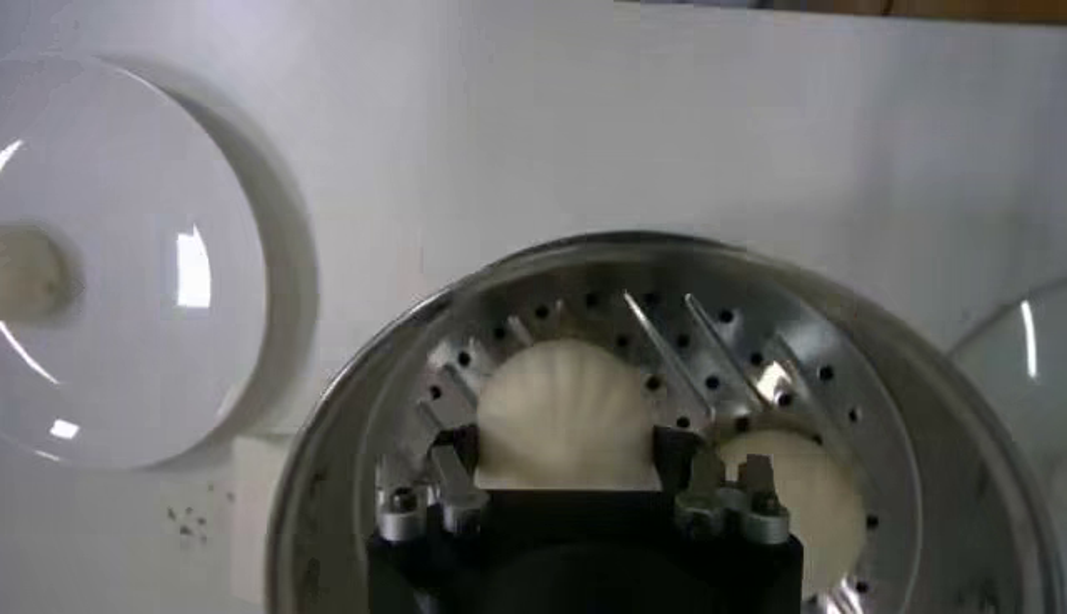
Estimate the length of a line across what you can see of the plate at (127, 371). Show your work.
Real size ≈ 30.8 cm
Opposite edges: (133, 75), (133, 466)
Size in the image = 466 - 75 = 391 px
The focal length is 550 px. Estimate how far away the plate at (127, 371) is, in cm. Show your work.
Depth = focal length * real size / size in the image = 550 * 30.8 / 391 = 43.3 cm
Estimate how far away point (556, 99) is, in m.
0.386
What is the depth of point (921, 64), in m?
0.362
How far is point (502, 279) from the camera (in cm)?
20.0
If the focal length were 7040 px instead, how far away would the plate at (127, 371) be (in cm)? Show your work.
Depth = focal length * real size / size in the image = 7040 * 30.8 / 391 = 554.6 cm
